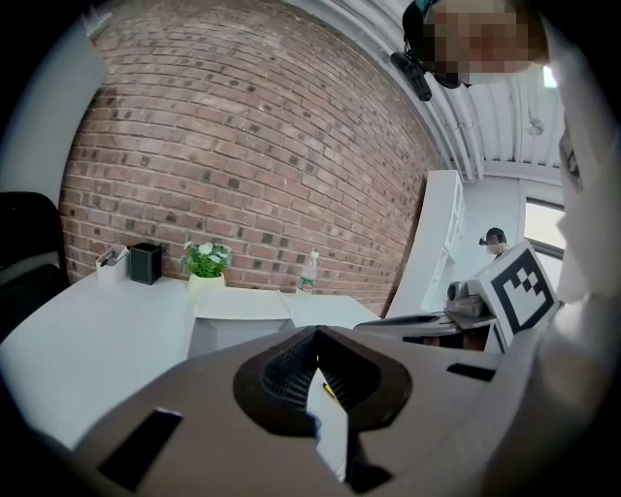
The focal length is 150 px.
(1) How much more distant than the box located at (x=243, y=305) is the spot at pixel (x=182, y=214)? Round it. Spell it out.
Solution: seven centimetres
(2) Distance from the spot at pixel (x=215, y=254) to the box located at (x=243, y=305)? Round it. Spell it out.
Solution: twenty centimetres
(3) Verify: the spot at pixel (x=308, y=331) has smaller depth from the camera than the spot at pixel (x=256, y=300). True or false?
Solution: true
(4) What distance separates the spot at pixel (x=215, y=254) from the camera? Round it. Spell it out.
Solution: forty-three centimetres
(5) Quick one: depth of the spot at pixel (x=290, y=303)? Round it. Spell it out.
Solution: fifty-nine centimetres
